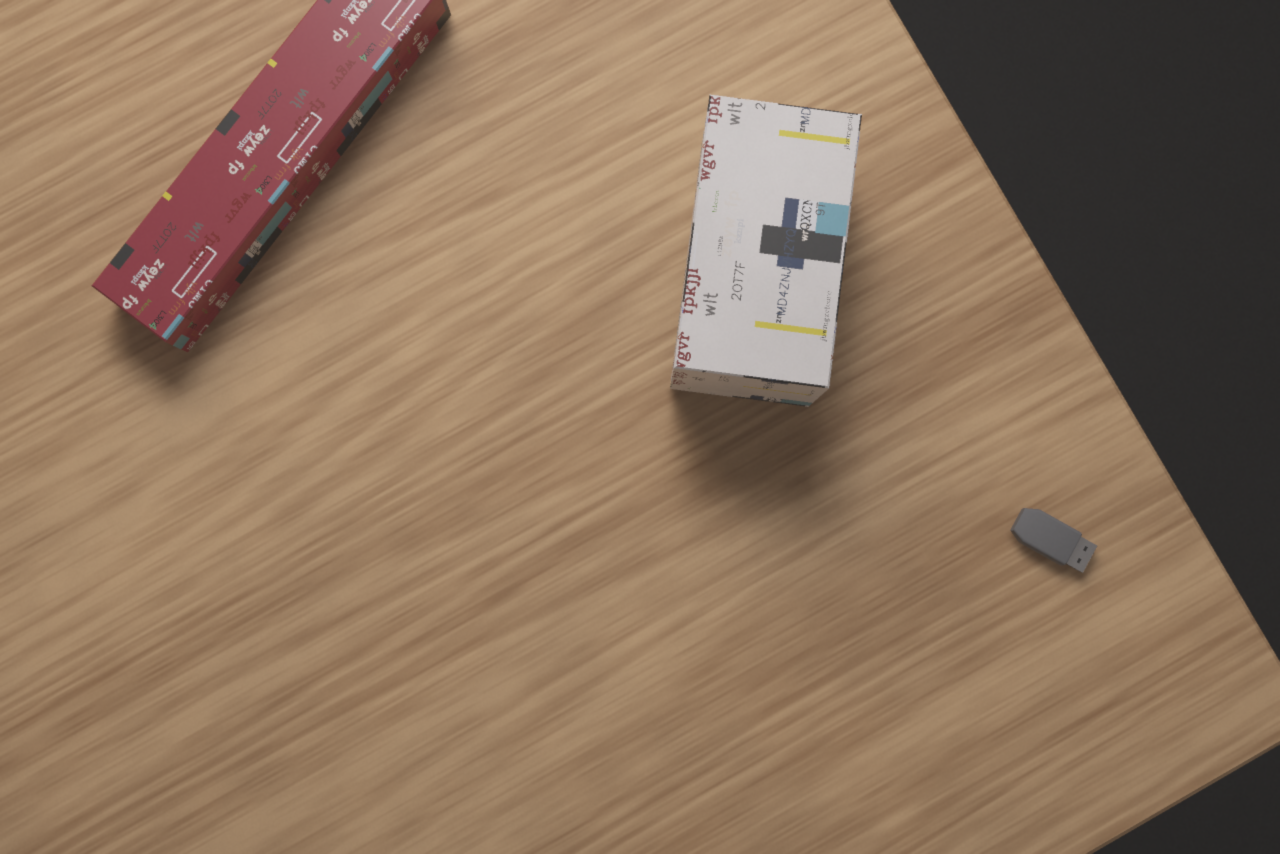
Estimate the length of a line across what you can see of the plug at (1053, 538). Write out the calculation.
Physical size ≈ 3.8 cm
Edge pixels: (1016, 518), (1089, 559)
Size in the image = √((1089 − 1016)² + (559 − 518)²) = 84 px
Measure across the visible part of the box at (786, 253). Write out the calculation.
Physical size ≈ 6.4 cm
Edge pixels: (689, 241), (843, 261)
Size in the image = √((843 − 689)² + (261 − 241)²) = 155 px
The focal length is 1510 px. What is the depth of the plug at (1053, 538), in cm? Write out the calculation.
Distance = focal length × physical size / size in the image = 1510 × 3.8 / 84 = 68.3 cm
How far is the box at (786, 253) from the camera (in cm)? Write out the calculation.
Distance = focal length × physical size / size in the image = 1510 × 6.4 / 155 = 62.3 cm
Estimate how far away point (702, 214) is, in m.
0.623
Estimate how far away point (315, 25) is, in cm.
67.2
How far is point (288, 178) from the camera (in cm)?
66.6
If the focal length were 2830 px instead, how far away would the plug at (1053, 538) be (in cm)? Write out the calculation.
Distance = focal length × physical size / size in the image = 2830 × 3.8 / 84 = 128.0 cm
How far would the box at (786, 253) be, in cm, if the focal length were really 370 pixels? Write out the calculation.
Distance = focal length × physical size / size in the image = 370 × 6.4 / 155 = 15.3 cm
